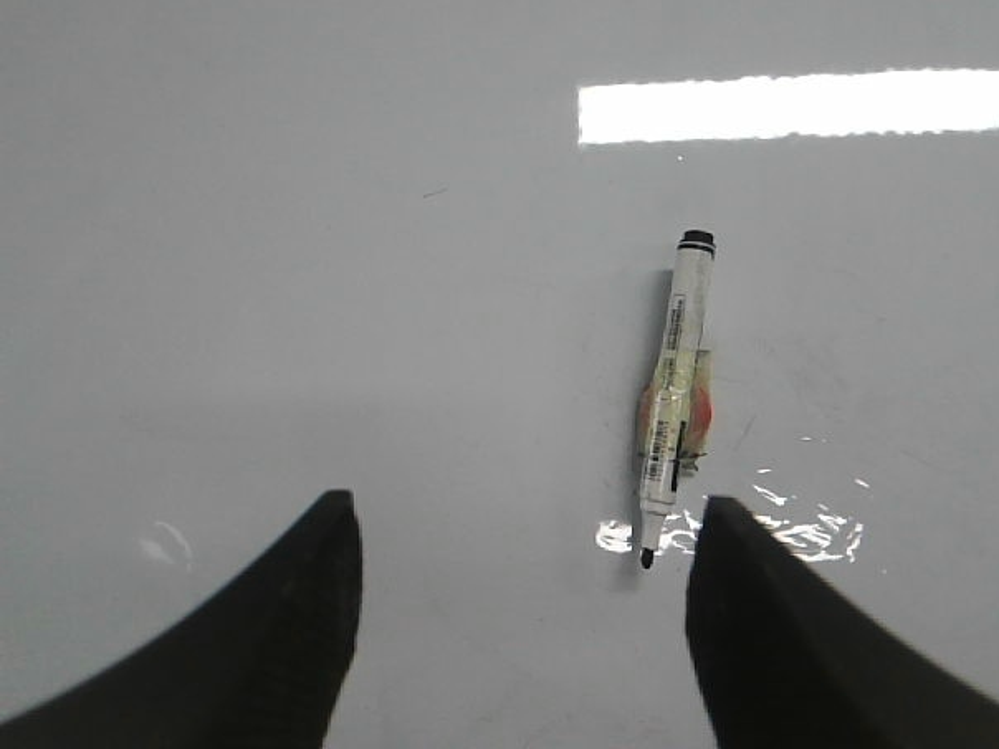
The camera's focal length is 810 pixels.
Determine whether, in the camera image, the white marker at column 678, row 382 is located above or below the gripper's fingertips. In the camera image, the white marker at column 678, row 382 is above the gripper's fingertips.
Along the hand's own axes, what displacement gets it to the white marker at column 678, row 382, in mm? It's 62 mm right, 65 mm down and 197 mm forward.
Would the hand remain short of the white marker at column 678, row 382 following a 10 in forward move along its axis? no
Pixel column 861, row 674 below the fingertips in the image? Yes.
